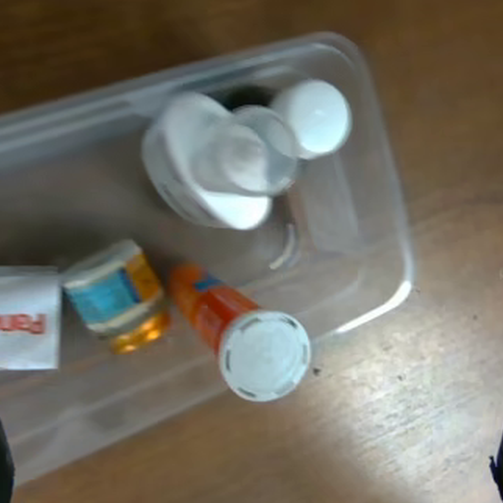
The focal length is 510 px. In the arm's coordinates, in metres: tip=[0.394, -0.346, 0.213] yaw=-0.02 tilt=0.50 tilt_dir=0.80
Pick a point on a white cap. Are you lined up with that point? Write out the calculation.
White cap: at (266, 339)
Spot straight below the gripper: (137, 294)
Error right in the picture: about 0.034 m
Error up in the picture: about -0.003 m
Picture right, in the arm's axes = (cos(yaw), sin(yaw)) = (cos(-0.02), sin(-0.02)) = (1.000, -0.020)
Picture up, in the arm's axes = (-sin(yaw), cos(yaw)) = (0.020, 1.000)
Move = error right * picture right + error up * picture up = 0.034 * (1.000, -0.020) + (-0.003) * (0.020, 1.000) = (0.034, -0.004) m
Goal = tip + move = (0.394, -0.346) + (0.034, -0.004) = (0.428, -0.350) m
Distance to move = sqrt(0.034^2 + (-0.004)^2) = 0.034 m
Lined up (within 0.02 m)? 0.034 >= 0.02, so no
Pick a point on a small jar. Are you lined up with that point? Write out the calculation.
Small jar: at (113, 289)
Spot straight below the gripper: (137, 294)
Error right in the picture: about -0.012 m
Error up in the picture: about 0.003 m
Picture right, in the arm's axes = (cos(yaw), sin(yaw)) = (cos(-0.02), sin(-0.02)) = (1.000, -0.020)
Picture up, in the arm's axes = (-sin(yaw), cos(yaw)) = (0.020, 1.000)
Move = error right * picture right + error up * picture up = -0.012 * (1.000, -0.020) + 0.003 * (0.020, 1.000) = (-0.012, 0.003) m
Goal = tip + move = (0.394, -0.346) + (-0.012, 0.003) = (0.382, -0.343) m
Distance to move = sqrt((-0.012)^2 + 0.003^2) = 0.012 m
Lined up (within 0.02 m)? 0.012 < 0.02, so yes
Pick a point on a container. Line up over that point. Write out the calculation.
Container: at (19, 189)
Spot straight below the gripper: (137, 294)
Error right in the picture: about -0.058 m
Error up in the picture: about 0.055 m
Picture right, in the arm's axes = (cos(yaw), sin(yaw)) = (cos(-0.02), sin(-0.02)) = (1.000, -0.020)
Picture up, in the arm's axes = (-sin(yaw), cos(yaw)) = (0.020, 1.000)
Move = error right * picture right + error up * picture up = -0.058 * (1.000, -0.020) + 0.055 * (0.020, 1.000) = (-0.057, 0.056) m
Goal = tip + move = (0.394, -0.346) + (-0.057, 0.056) = (0.337, -0.290) m
Distance to move = sqrt((-0.057)^2 + 0.056^2) = 0.080 m
Lined up before moving (within 0.02 m)? 0.080 >= 0.02, so no
